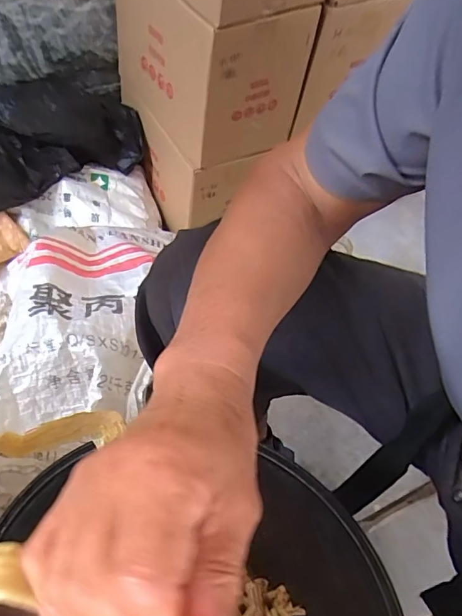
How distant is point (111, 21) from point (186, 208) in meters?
0.46

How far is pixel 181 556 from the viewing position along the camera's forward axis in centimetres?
14.8

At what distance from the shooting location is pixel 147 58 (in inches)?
38.88

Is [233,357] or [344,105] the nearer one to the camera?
[233,357]

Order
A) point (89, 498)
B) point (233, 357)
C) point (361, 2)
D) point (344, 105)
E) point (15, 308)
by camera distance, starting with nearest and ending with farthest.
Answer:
point (89, 498), point (233, 357), point (344, 105), point (15, 308), point (361, 2)

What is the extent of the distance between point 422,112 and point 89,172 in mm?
881

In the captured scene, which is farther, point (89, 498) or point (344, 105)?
point (344, 105)

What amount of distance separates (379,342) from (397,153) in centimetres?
17.8

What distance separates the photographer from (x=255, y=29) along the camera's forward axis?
80.8 cm

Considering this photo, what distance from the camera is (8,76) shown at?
0.98 meters

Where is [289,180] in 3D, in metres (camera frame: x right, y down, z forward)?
(0.036, -0.090, 0.370)

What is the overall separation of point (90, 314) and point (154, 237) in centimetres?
30.5

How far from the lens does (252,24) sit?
799 millimetres

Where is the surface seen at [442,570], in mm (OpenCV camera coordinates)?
(309, 405, 736)

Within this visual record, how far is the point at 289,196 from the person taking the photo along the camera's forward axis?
36.4cm

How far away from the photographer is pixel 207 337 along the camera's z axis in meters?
0.26

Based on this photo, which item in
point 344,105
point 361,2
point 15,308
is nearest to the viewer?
point 344,105

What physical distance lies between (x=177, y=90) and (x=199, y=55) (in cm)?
7.0

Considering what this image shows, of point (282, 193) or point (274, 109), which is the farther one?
point (274, 109)

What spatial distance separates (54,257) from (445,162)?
1.935ft

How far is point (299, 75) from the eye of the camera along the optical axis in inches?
36.04

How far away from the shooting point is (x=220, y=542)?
0.17 m

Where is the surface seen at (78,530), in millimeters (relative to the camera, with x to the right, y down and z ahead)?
(-59, 85, 163)
